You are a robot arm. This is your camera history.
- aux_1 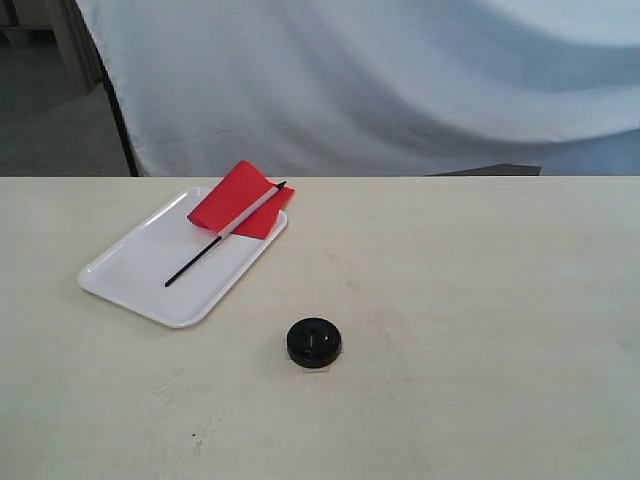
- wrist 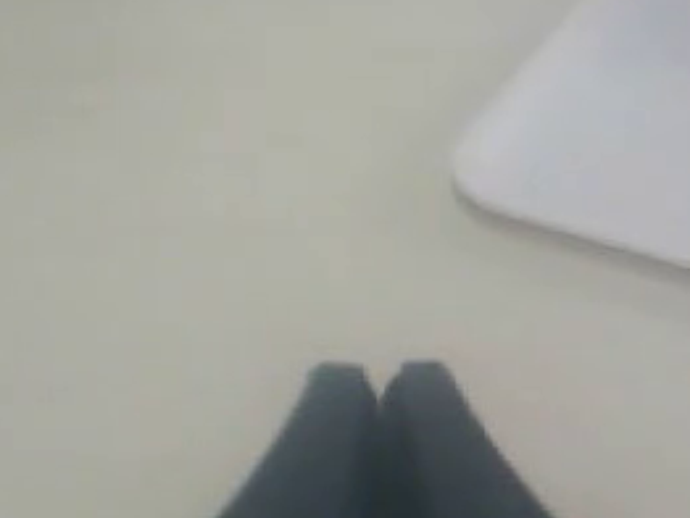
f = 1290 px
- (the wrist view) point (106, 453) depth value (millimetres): 376
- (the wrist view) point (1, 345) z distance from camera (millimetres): 415
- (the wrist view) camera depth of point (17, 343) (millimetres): 414
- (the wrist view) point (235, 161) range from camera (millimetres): 485
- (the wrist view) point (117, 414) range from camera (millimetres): 387
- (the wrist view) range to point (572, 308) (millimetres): 408
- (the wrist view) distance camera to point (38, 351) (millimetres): 412
